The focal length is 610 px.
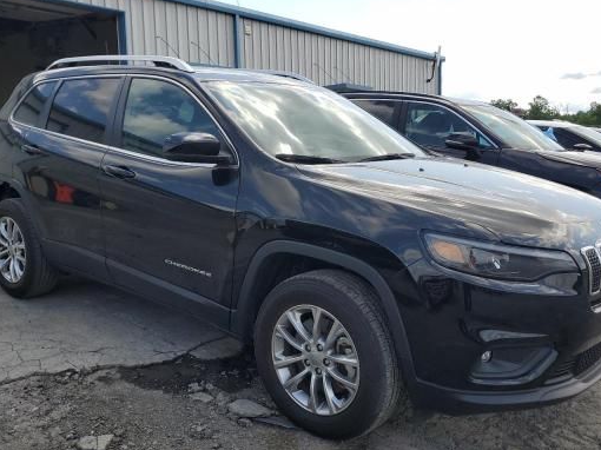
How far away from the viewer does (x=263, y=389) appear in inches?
132

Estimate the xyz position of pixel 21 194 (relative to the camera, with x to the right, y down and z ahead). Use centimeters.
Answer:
(-209, -22, 456)

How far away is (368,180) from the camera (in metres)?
2.92

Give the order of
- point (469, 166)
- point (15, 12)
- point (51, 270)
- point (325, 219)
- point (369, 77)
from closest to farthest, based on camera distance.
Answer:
1. point (325, 219)
2. point (469, 166)
3. point (51, 270)
4. point (15, 12)
5. point (369, 77)

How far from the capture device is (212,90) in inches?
140

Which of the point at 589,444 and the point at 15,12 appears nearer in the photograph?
the point at 589,444

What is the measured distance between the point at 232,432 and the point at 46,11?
50.2ft

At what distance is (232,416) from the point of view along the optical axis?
3047 millimetres

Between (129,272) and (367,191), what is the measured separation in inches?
68.2

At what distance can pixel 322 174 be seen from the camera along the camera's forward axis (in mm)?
2973

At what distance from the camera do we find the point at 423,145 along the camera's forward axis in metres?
6.48

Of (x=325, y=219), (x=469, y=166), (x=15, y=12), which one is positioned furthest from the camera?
(x=15, y=12)

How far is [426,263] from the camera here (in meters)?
2.49

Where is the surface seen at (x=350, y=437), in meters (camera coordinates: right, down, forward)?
(0.23, 0.97, 2.74)

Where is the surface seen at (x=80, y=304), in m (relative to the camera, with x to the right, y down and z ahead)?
(-1.68, 0.61, 4.61)

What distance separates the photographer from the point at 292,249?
288 cm

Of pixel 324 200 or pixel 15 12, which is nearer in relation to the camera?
pixel 324 200

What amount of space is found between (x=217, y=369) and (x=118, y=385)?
1.90ft

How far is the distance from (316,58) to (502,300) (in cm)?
1615

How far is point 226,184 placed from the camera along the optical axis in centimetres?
321

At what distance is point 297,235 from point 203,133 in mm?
838

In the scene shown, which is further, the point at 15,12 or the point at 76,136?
the point at 15,12

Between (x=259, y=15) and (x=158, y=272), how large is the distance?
1341 centimetres
